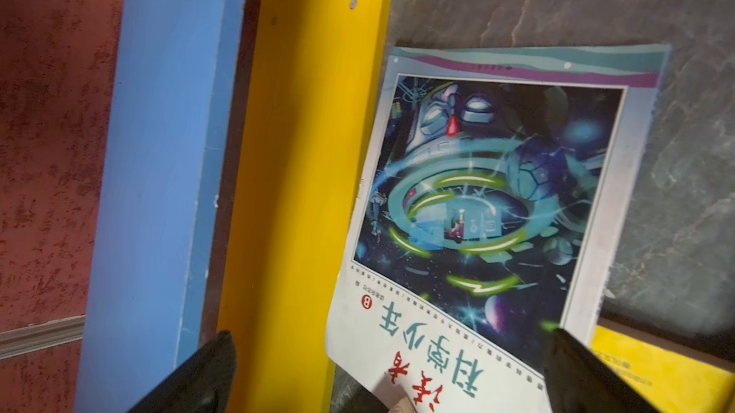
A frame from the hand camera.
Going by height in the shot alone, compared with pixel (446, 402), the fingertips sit higher.
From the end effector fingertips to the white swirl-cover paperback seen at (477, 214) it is 14.2 cm.
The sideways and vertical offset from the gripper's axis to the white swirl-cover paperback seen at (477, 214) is 6.6 cm to the right and 3.6 cm down.
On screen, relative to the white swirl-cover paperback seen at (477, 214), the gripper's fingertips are lower.
